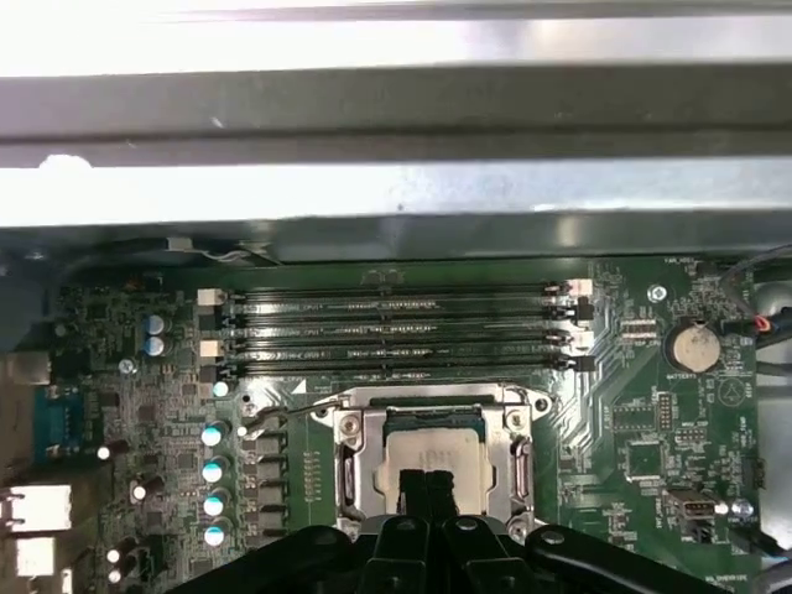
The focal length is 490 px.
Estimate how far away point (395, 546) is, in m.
0.104
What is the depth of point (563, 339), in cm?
20.3
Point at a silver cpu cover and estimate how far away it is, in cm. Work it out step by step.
Location: (468, 430)
Opposite edges: (335, 455), (531, 462)
Span in the image = sqrt((531 - 335)^2 + (462 - 455)^2) = 196 px
Real span ≈ 8.2 cm
Distance from the camera = focal length * real span / span in the image = 490 * 8.2 / 196 = 20.5 cm
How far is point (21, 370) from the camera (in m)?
0.182
